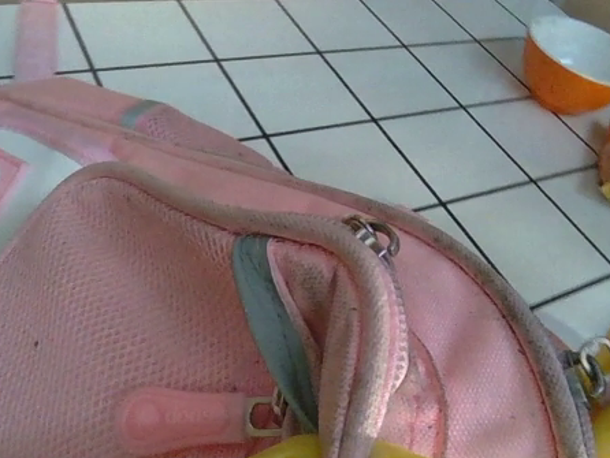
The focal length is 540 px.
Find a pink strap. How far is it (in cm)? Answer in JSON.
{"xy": [37, 14], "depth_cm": 43.6}
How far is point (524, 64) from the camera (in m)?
0.52
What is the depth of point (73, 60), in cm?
40.9
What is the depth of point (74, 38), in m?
0.43
